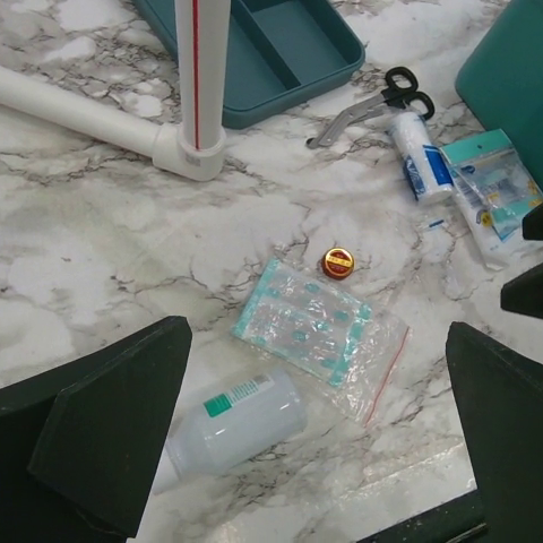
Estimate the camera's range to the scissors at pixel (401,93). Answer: Around 17.0 inches.
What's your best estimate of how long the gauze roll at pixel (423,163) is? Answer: Around 3.4 inches.
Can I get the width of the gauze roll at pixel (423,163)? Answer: Around 1.3 inches.
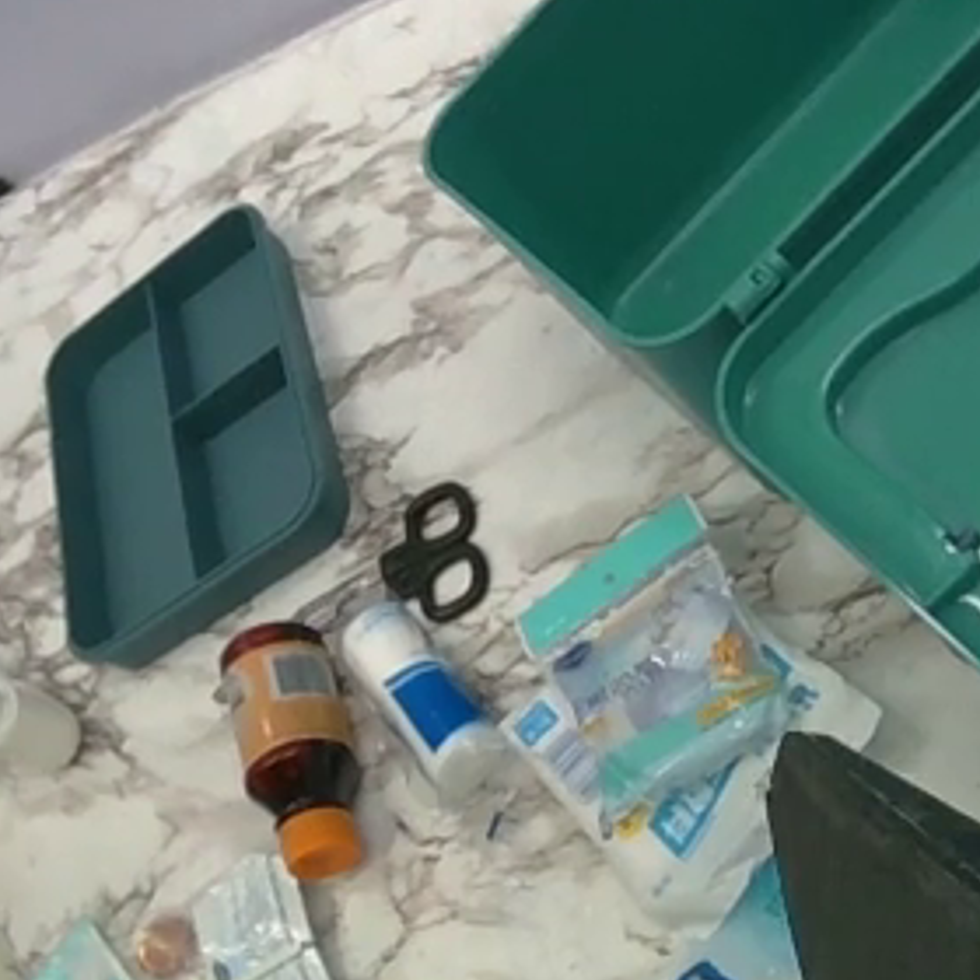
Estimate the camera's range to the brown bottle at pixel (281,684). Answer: Around 21.3 inches.
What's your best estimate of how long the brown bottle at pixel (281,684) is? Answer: Around 4.1 inches.
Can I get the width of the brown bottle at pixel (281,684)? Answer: Around 1.7 inches.
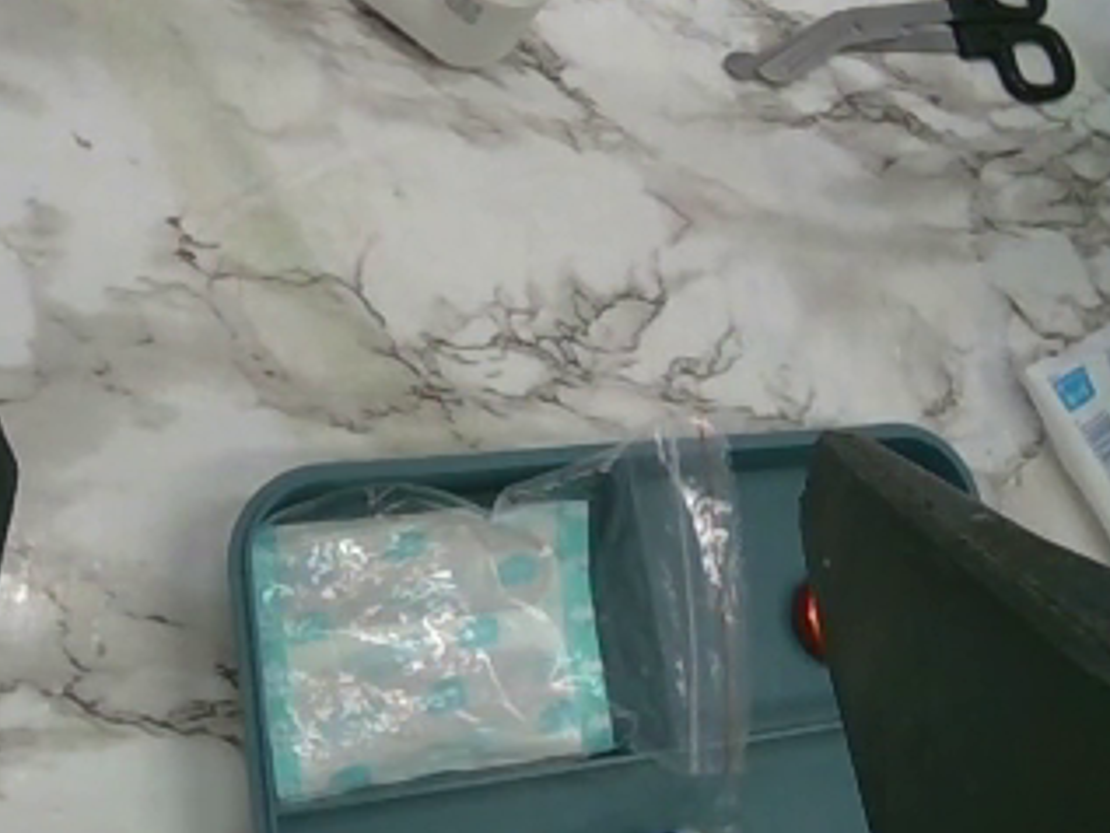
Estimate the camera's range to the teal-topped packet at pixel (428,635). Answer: Around 13.7 inches.
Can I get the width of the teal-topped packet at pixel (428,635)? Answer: Around 3.5 inches.
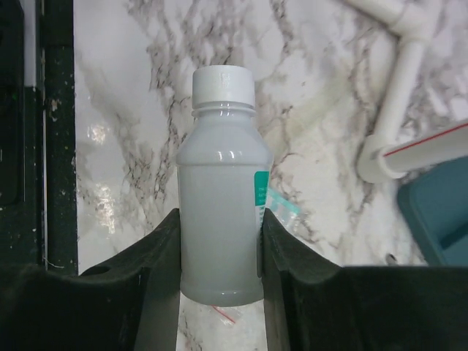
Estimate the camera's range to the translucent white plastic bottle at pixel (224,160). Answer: Around 4.6 inches.
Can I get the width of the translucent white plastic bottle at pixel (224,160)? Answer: Around 1.6 inches.
